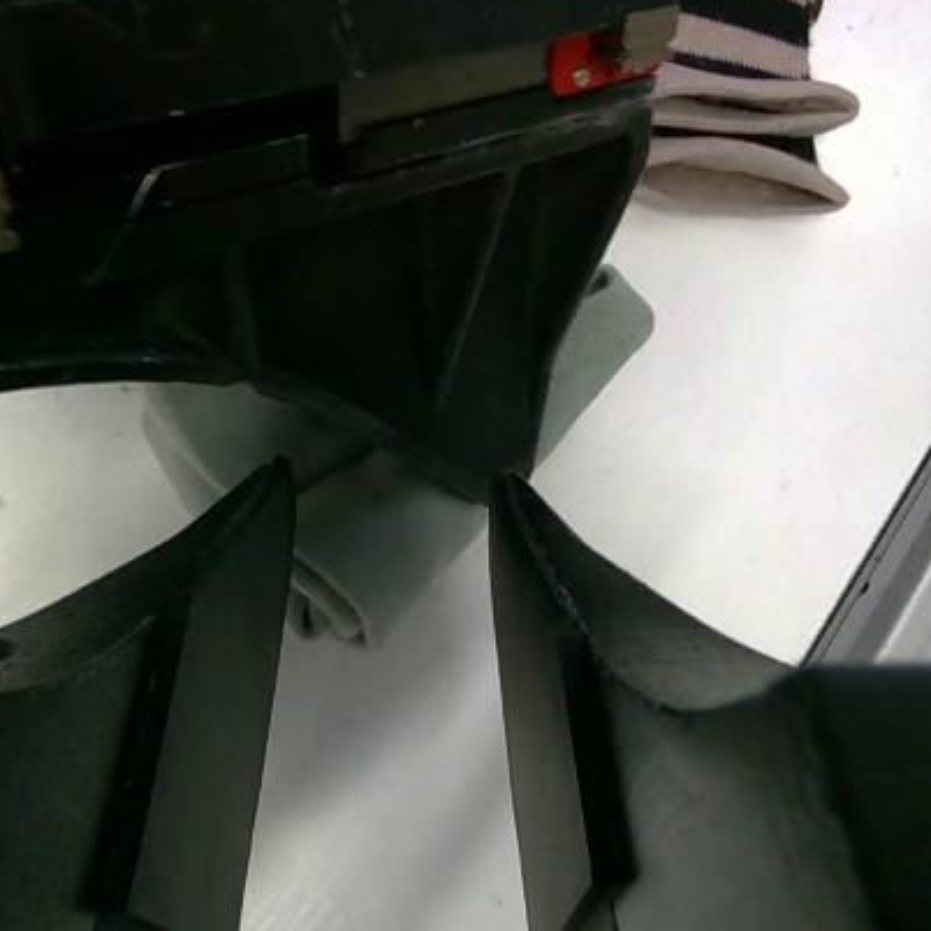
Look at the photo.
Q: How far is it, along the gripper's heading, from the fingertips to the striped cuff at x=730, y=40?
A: 12.5 centimetres.
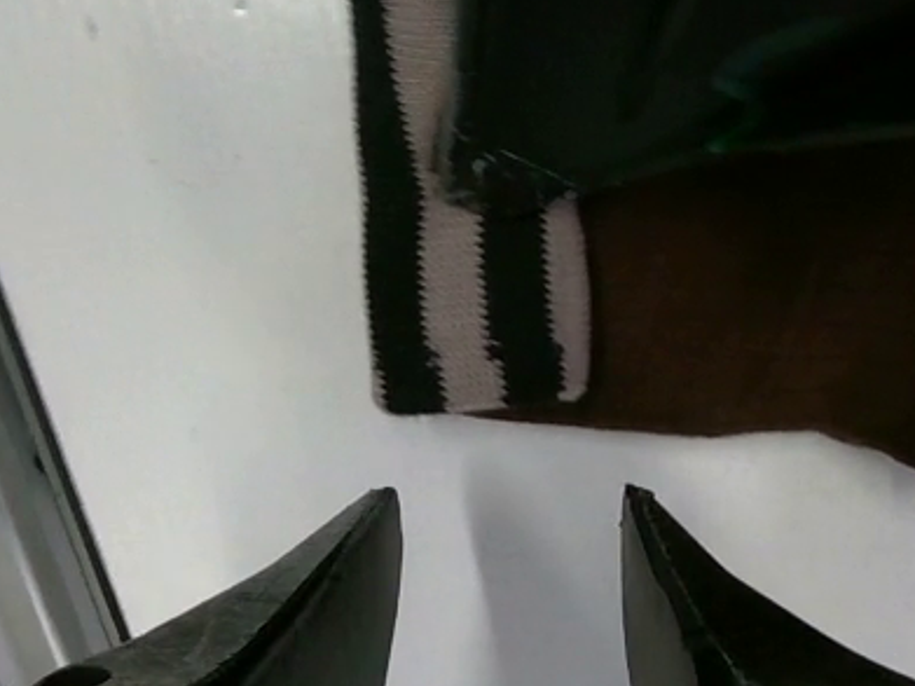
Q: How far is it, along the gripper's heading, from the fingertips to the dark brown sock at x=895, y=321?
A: 3.2 centimetres.
